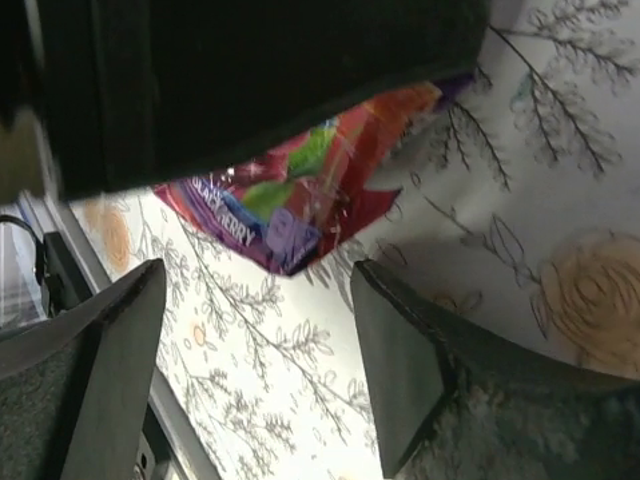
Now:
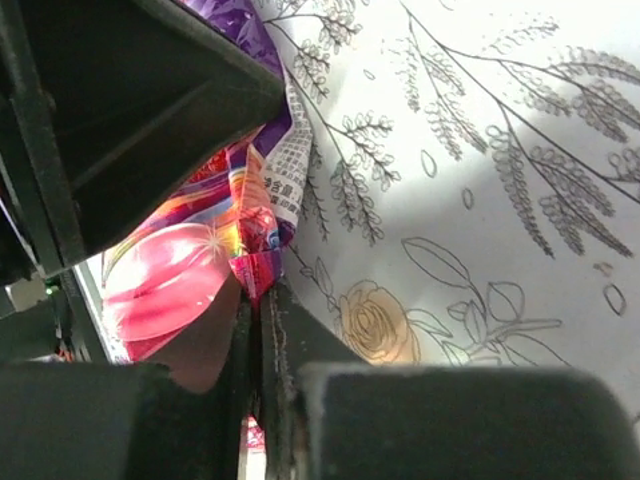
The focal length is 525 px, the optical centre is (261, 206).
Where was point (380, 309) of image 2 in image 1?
[623, 268]
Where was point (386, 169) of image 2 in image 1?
[621, 62]
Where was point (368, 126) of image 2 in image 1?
[579, 11]
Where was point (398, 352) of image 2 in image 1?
out of view
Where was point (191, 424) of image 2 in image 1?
on the gripper
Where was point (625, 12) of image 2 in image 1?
out of view
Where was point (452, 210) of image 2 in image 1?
out of view
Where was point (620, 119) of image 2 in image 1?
out of view
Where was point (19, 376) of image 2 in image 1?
on the gripper
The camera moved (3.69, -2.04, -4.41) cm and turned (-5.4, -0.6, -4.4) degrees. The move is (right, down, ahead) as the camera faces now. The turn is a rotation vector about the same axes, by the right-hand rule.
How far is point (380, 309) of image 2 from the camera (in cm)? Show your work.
In image 1: (623, 268)
Lens distortion: small
With the camera's turn undone = (623, 268) rotated by (5.4, 0.6, 4.4) degrees = (624, 246)
Disparity in x = 624 - 380 = 244 px
Pixels from centre = 624 - 261 = 363 px
Depth = (focal length × move right - pixels from centre × move ahead) / disparity = (525 × 3.69 - 363 × (-4.41)) / 244 = (1937.25 - (-1600.83)) / 244 = 3538.08 / 244 = 14.5 cm
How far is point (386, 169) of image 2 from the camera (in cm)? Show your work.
In image 1: (621, 62)
Lens distortion: too large to triangulate
Depth ≈ 13.6 cm
